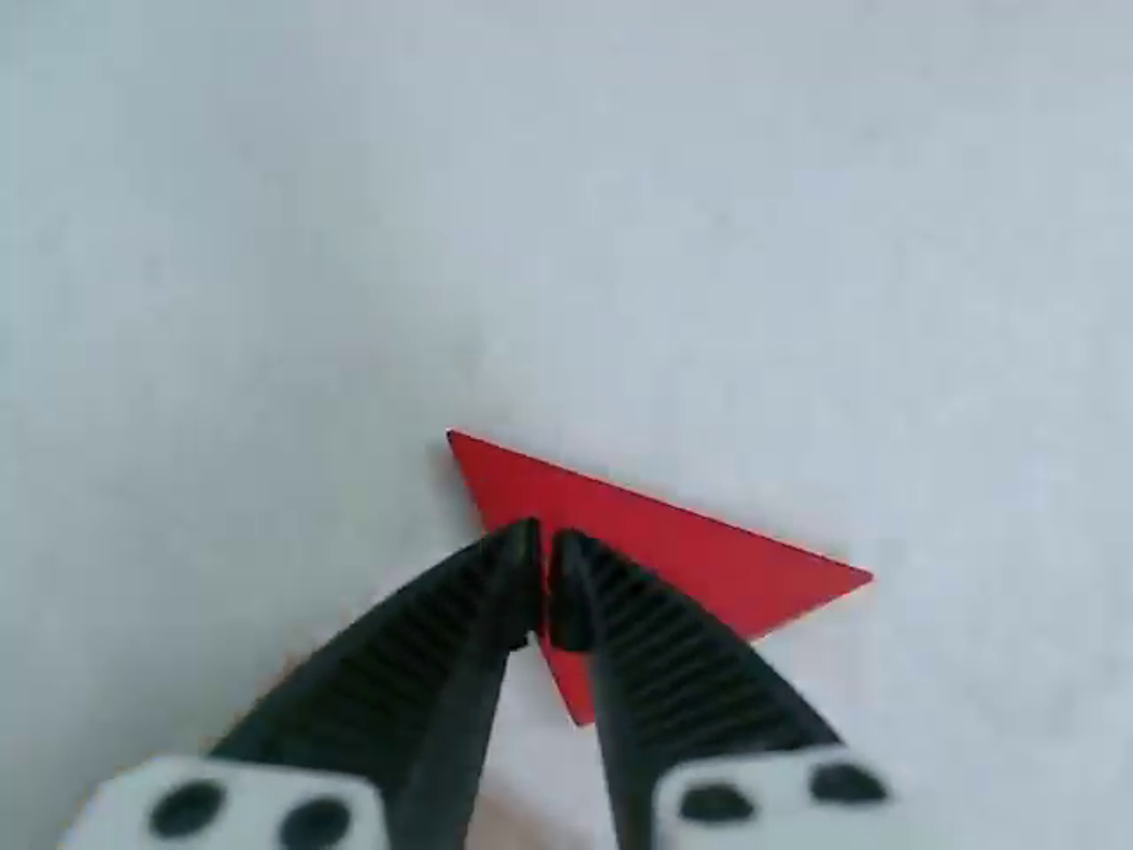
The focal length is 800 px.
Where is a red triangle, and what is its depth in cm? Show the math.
Position in the image: (753, 579)
Endpoints: (469, 489), (814, 607)
Apparent size = √((814 - 469)² + (607 - 489)²) = 365 px
Real size ≈ 7.9 cm
Distance from the camera = focal length · real size / apparent size = 800 · 7.9 / 365 = 17.3 cm
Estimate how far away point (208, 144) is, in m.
0.201
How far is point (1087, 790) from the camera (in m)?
0.163
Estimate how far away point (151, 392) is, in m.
0.187
